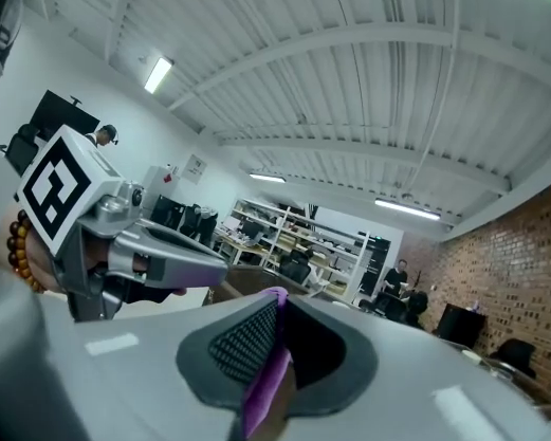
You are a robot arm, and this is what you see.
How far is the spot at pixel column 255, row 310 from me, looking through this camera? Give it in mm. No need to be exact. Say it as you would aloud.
Eighty-five millimetres.

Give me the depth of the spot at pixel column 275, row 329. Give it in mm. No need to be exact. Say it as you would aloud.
One hundred two millimetres.

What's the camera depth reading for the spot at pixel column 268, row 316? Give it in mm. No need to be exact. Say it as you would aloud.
Ninety-four millimetres.

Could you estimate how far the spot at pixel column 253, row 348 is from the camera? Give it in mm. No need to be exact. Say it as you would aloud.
Seventy-nine millimetres.

